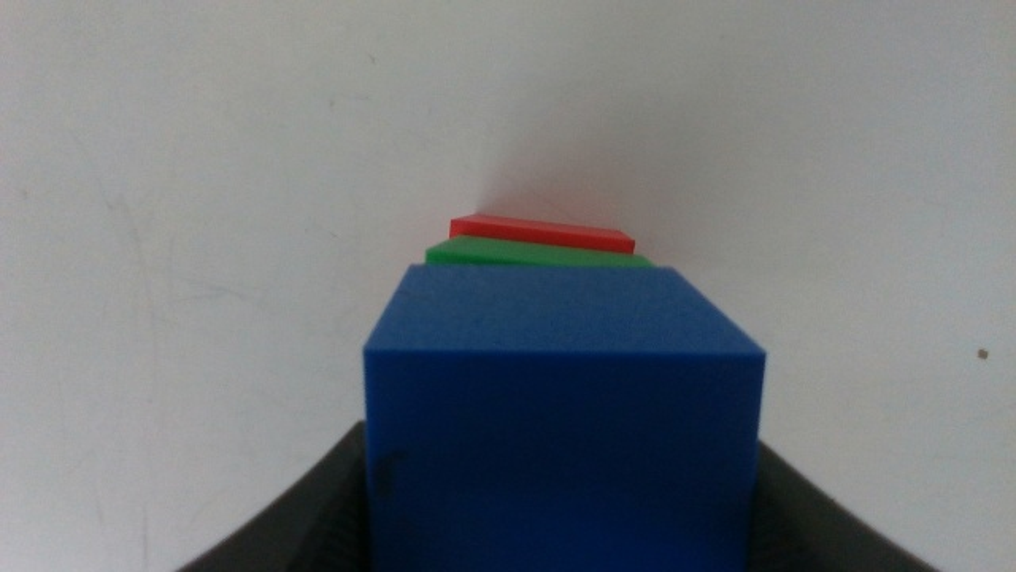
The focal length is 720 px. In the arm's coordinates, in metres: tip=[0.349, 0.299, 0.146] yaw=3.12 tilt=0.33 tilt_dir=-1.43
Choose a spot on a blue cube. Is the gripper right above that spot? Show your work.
Blue cube: pixel (559, 415)
Spot straight below the gripper: (541, 483)
Gap right in the picture ~ 0.003 m
Gap up in the picture ~ 0.018 m
Picture right, in the arm's axes = (cos(yaw), sin(yaw)) = (cos(3.12), sin(3.12)) = (-1.000, 0.022)
Picture up, in the arm's axes = (-sin(yaw), cos(yaw)) = (-0.022, -1.000)
Move = gap right * picture right + gap up * picture up = 0.003 * (-1.000, 0.022) + 0.018 * (-0.022, -1.000) = (-0.003, -0.018) m
Goal = tip + move = (0.349, 0.299) + (-0.003, -0.018) = (0.346, 0.281) m
Length of the move = sqrt((-0.003)**2 + (-0.018)**2) = 0.018 m
Lined up (within 0.02 m)? 0.018 < 0.02, so yes
